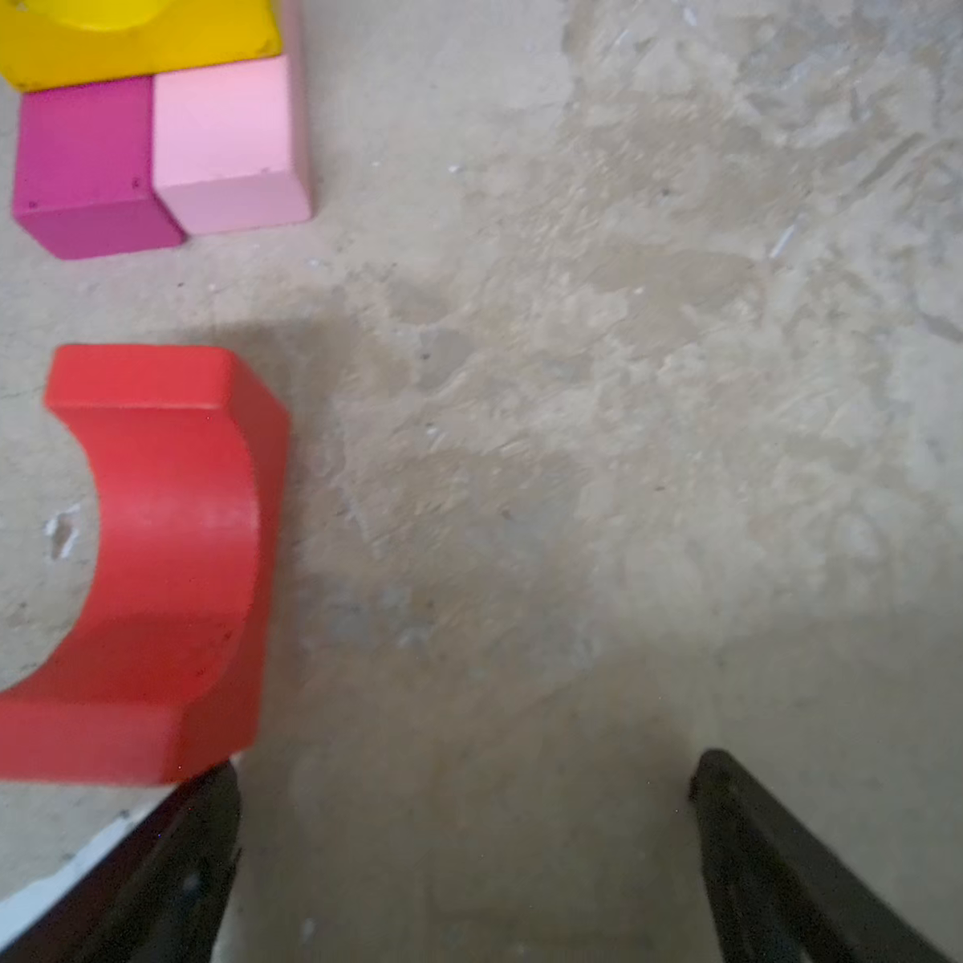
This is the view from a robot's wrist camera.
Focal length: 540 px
For it to be horizontally centred in the picture, the red wooden arch block located at (136, 707) would have to travel to the right.
the magenta block located at (87, 205) is the destination; in depth from the camera, the red wooden arch block located at (136, 707) goes farther
The direction the yellow wooden arch block located at (50, 42) must move sideways to be horizontally centred in the image is right.
the on-screen vertical direction for getting the yellow wooden arch block located at (50, 42) to the magenta block located at (87, 205) is down
